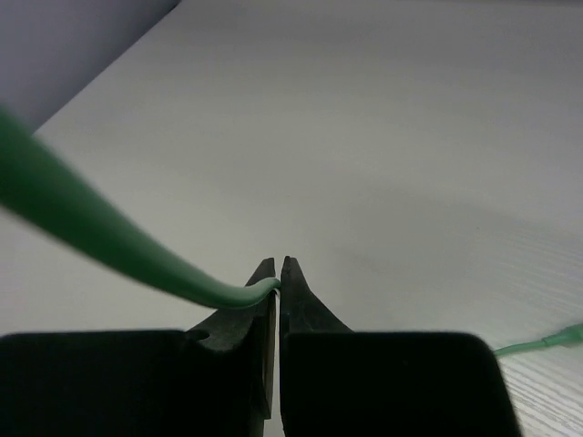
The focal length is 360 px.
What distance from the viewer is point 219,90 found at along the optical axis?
426 millimetres

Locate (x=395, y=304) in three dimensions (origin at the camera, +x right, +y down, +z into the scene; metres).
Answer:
(0.067, 0.054, 0.235)

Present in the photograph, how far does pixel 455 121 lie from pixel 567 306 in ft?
0.551

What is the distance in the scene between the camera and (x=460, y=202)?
262mm

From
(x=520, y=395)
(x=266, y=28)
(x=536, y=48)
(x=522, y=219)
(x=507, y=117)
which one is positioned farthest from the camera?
(x=266, y=28)

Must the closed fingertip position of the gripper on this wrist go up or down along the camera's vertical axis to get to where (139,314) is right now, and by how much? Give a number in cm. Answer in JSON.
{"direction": "down", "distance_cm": 5.5}

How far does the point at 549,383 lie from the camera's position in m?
0.190

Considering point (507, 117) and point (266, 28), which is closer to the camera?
point (507, 117)

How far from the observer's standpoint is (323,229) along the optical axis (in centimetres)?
28.1

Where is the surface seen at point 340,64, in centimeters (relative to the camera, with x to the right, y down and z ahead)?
(5.1, -17.2, 39.3)

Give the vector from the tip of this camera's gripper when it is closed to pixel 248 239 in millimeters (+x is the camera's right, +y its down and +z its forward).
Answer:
(-32, -4, 146)

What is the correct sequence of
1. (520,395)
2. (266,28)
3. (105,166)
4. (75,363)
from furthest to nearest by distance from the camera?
(266,28) → (105,166) → (520,395) → (75,363)

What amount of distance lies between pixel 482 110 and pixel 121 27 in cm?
58.7

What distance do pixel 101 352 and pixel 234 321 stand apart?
0.170 feet

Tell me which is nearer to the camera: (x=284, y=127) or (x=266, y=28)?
(x=284, y=127)

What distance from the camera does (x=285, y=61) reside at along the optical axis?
42.3 cm

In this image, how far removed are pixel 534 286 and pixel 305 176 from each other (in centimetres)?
18.6

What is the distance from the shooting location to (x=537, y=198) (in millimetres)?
247

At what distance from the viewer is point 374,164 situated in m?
0.303

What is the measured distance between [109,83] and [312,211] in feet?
1.321

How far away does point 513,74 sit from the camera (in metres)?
0.317

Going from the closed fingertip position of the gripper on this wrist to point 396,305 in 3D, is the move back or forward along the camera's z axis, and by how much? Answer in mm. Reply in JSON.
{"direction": "forward", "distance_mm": 85}

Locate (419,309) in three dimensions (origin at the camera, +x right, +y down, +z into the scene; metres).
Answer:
(0.080, 0.057, 0.229)

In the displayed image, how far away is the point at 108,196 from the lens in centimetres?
37.1

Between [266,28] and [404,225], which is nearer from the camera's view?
[404,225]

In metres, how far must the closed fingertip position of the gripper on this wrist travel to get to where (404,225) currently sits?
0.145

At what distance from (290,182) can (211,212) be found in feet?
0.246
